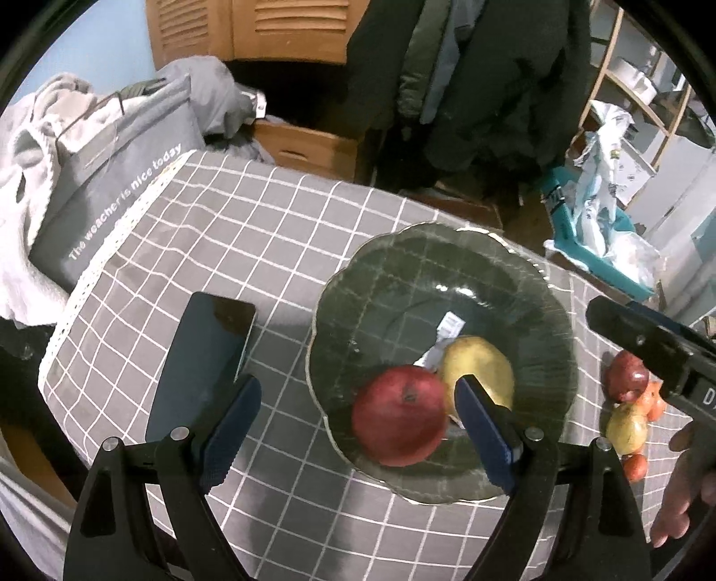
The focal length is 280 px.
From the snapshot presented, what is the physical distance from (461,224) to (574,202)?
38.4cm

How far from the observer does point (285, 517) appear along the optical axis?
164mm

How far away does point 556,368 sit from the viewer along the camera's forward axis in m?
0.204

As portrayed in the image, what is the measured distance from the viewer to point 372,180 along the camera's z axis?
796mm

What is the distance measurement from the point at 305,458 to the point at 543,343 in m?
0.246

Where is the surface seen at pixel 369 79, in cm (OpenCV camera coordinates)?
(2.4, -40.8, 38.3)

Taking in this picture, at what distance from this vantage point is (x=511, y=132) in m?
0.420

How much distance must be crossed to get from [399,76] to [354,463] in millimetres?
556

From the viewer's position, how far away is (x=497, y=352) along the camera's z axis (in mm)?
198

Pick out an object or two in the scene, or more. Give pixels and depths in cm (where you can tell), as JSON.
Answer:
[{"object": "glass plate", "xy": [447, 276]}, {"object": "checked tablecloth", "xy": [250, 250], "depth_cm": 27.6}]

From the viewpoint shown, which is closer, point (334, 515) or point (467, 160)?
point (334, 515)

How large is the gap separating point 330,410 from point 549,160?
593 mm

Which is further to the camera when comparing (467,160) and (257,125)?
(257,125)

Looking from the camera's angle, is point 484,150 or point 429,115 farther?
point 484,150

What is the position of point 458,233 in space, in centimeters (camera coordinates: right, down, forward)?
(10.4, -6.9, 26.1)

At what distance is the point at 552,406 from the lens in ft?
0.616

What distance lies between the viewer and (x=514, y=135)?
1.379ft

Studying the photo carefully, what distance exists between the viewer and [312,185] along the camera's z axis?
0.297 meters
